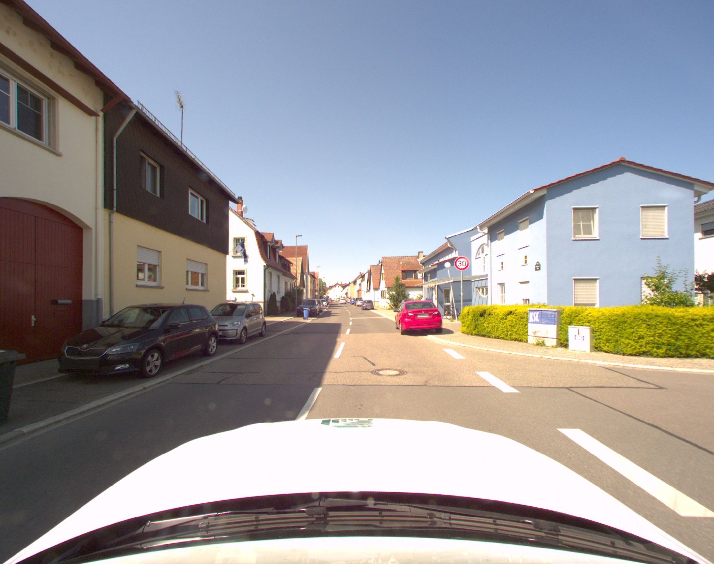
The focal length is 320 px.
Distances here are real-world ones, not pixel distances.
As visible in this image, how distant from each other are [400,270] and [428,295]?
20.6m

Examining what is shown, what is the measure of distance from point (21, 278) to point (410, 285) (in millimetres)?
41101

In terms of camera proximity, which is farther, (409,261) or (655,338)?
(409,261)

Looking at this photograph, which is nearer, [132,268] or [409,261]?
[132,268]

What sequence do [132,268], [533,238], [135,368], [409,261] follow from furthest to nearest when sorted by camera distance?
[409,261], [533,238], [132,268], [135,368]

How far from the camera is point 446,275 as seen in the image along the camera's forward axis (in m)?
23.5

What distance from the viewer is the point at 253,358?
8429 mm

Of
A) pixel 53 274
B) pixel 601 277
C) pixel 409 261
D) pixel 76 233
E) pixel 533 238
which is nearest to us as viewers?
pixel 53 274

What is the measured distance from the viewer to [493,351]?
359 inches

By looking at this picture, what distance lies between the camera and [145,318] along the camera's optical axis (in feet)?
26.0

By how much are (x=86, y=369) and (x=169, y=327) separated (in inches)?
64.9

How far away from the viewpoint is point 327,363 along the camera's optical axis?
7629mm

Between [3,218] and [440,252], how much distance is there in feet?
84.2

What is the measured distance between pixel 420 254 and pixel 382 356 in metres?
39.8

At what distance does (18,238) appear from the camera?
6.87 metres

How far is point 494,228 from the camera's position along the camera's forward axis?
1844cm

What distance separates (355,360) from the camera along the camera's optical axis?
26.6 feet

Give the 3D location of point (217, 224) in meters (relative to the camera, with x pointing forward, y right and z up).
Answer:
(17.22, -7.61, 3.04)

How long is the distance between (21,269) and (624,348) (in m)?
14.4

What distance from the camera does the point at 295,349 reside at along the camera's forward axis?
9.96 metres

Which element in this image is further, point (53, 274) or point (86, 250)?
point (86, 250)

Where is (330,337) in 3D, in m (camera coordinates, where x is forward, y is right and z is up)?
(13.64, -1.19, -2.36)

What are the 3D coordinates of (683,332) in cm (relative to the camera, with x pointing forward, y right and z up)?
(776, 756, -117)
